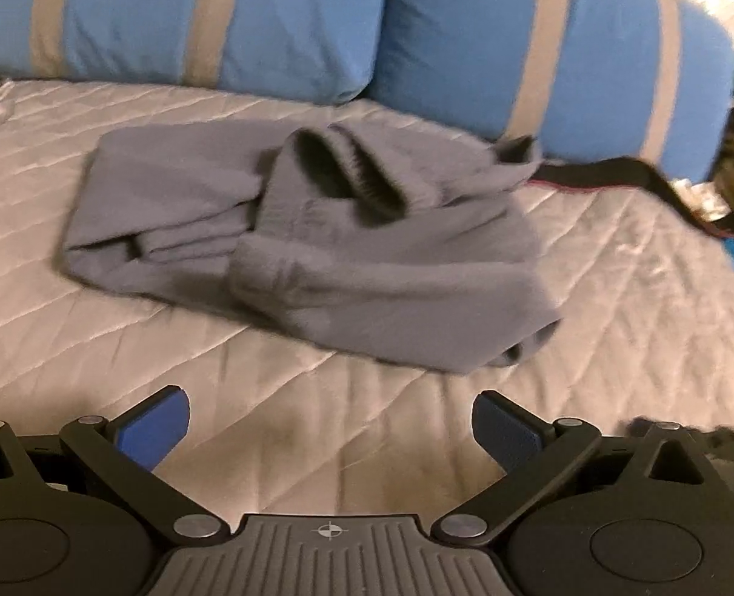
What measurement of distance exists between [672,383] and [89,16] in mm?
658

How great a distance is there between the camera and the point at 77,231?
0.238 m

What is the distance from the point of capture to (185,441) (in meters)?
0.191

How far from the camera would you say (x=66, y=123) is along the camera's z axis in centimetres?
35.4

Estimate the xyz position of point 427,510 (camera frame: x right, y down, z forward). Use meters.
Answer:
(0.030, 0.099, 0.194)

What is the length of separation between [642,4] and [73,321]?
76.5 cm

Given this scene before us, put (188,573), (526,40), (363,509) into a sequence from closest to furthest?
1. (188,573)
2. (363,509)
3. (526,40)

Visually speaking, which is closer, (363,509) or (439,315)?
(363,509)

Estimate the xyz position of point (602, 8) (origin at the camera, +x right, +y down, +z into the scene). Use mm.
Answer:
(330, -389, 464)

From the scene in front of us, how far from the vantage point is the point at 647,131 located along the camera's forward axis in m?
0.559

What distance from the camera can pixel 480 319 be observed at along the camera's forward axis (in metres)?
0.276

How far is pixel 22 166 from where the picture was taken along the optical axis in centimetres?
29.6

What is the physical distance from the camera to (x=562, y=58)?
1.618 ft

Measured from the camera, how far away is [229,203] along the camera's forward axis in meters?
0.303

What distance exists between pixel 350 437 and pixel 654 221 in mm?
495

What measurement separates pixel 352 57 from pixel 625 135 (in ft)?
1.336

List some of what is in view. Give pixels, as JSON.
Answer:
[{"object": "grey sweatpants", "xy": [308, 238]}]

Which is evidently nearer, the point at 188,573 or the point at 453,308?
the point at 188,573
